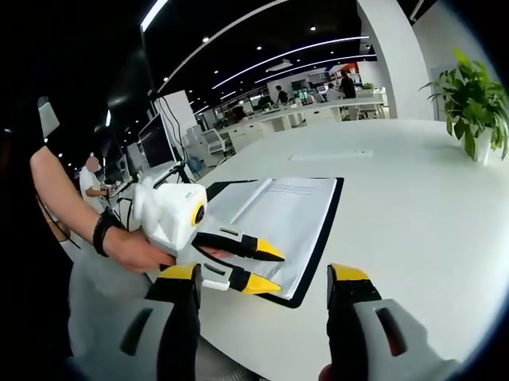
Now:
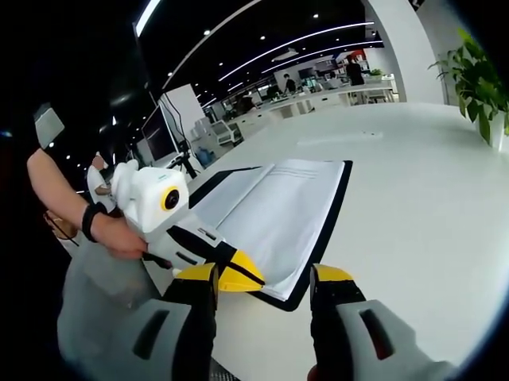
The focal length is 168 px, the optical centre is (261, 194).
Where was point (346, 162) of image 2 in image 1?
[338, 179]
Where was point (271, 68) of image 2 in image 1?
[265, 78]
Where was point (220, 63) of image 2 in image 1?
[216, 71]
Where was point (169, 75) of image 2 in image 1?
[165, 79]
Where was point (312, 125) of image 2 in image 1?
[305, 140]
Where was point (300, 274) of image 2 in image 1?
[301, 277]
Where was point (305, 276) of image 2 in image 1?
[305, 279]
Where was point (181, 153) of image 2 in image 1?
[179, 162]
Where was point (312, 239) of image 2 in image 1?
[310, 250]
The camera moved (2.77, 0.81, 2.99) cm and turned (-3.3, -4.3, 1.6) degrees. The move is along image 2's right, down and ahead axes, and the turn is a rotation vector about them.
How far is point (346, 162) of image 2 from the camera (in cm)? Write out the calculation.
Same point in image 1: (338, 179)
Lens distortion: too large to triangulate
Depth by eye ≈ 33.0 cm
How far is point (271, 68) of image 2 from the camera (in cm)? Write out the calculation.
Same point in image 1: (265, 78)
Lens distortion: too large to triangulate
Depth by eye ≈ 454.5 cm
